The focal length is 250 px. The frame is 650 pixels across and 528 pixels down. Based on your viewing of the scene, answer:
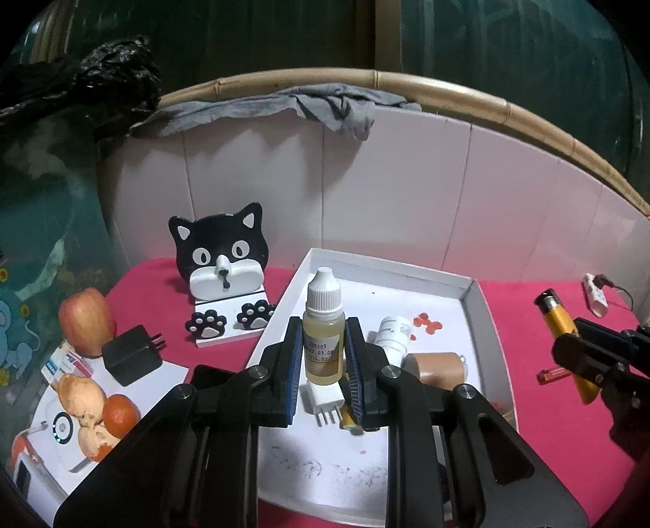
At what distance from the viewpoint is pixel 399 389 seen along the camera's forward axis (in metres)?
0.068

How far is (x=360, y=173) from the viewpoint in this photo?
30.1cm

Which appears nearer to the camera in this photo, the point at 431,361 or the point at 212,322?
the point at 431,361

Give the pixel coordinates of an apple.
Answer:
(85, 321)

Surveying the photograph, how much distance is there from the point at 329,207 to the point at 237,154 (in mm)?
143

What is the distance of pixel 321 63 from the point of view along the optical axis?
1.009ft

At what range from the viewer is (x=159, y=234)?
14.21 inches

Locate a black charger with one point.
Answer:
(129, 360)

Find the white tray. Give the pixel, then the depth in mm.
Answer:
(390,270), 343 mm

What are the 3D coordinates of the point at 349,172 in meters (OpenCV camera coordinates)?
(0.037, -0.119, 0.302)

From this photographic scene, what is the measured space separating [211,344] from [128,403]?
123 mm

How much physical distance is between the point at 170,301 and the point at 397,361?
30.5 centimetres

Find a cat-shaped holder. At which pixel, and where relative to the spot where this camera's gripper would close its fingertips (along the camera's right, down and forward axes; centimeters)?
(223,272), offset (-11.9, -2.7, 16.0)

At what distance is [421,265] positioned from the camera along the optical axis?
14.59 inches

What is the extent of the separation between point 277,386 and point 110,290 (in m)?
0.415

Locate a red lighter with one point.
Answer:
(555,374)

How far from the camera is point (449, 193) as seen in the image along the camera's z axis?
0.305 m

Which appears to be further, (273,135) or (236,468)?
(273,135)

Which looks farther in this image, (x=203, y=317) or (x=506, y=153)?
(x=506, y=153)

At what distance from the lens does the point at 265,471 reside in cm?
14.8

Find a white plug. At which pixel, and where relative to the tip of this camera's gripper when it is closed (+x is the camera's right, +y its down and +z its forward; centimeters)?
(323, 400), offset (0.2, 7.6, 5.5)

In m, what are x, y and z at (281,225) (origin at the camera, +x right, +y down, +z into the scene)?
(-0.056, -0.057, 0.348)

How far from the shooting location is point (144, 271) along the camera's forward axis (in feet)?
1.174
